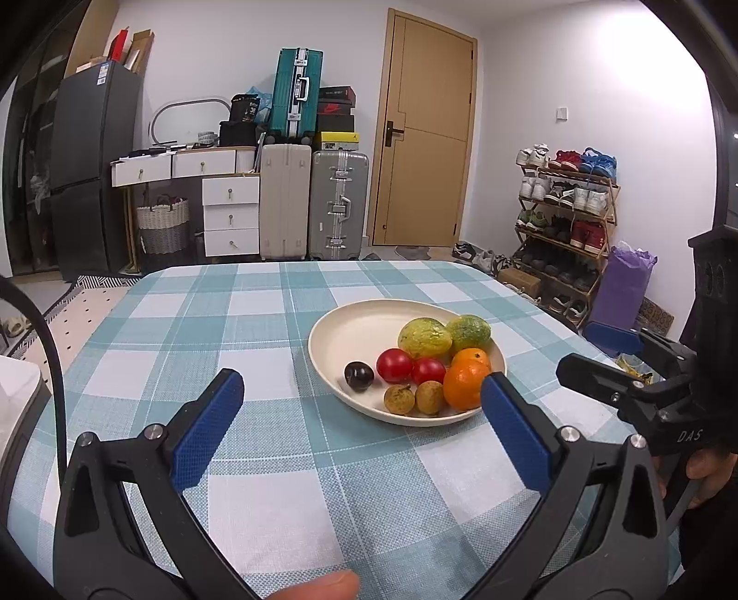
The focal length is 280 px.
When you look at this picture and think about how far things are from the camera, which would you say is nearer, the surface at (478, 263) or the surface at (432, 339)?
The surface at (432, 339).
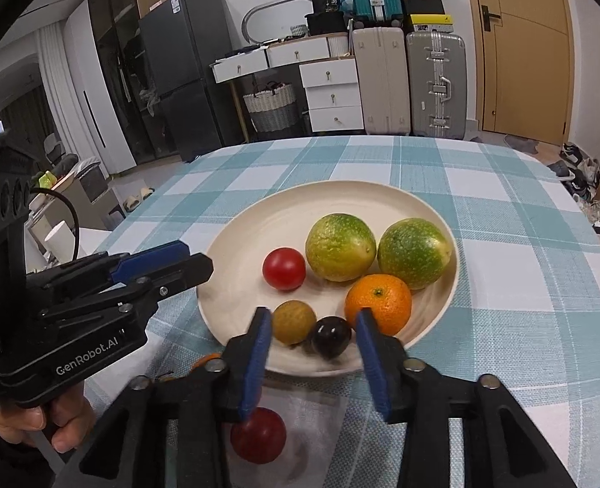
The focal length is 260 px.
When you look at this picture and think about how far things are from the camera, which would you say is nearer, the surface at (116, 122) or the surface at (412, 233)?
The surface at (412, 233).
